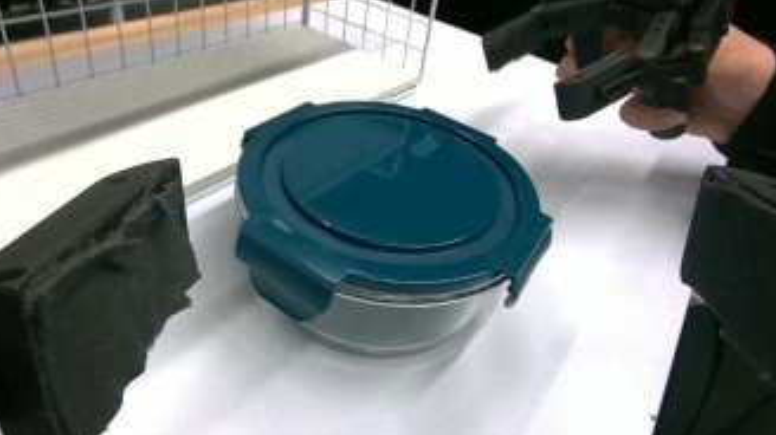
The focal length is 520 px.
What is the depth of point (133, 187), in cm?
7.9
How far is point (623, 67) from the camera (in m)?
0.264
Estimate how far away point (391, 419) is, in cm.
22.1
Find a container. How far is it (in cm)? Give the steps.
Position in the image: (396, 199)
Opposite edges: (240, 229), (552, 229)
Size in the image = 552 - 240 = 312 px
Real size ≈ 14.2 cm
Distance from the camera = focal length × real size / size in the image = 520 × 14.2 / 312 = 23.7 cm
